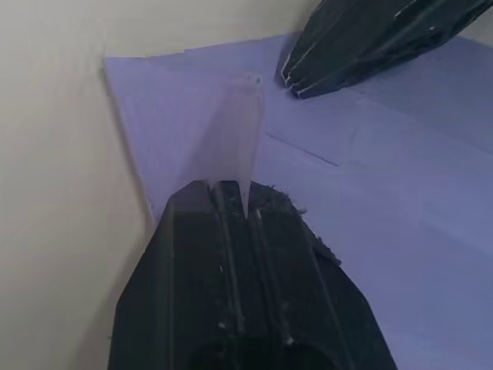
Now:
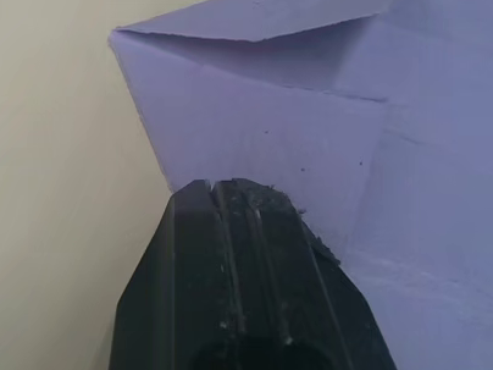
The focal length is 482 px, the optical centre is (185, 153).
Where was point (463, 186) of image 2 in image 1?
[456, 281]
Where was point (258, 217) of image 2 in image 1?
on the gripper
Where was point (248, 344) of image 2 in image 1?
on the gripper
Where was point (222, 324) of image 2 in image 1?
on the gripper
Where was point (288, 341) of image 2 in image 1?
on the gripper
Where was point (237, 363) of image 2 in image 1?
on the gripper
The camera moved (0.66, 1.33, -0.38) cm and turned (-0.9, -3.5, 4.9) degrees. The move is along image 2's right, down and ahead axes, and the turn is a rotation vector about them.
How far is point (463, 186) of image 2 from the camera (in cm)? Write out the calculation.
Match in image 1: (456, 281)
Lens distortion: small
Without the rotation = (456, 281) rotated by (0.9, 3.5, -4.9) degrees = (505, 252)
Shift in y = 252 - 186 = 66 px
Pixels from centre = 252 - 153 = 99 px
Depth = (focal length * move down - pixels from centre * move ahead) / shift = (482 * 1.33 - 99 * (-0.38)) / 66 = (641.06 - (-37.62)) / 66 = 678.68 / 66 = 10.3 cm
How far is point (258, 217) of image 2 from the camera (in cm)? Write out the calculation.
Match in image 1: it moves with the camera, so can't triangulate
Depth ~ 7.2 cm
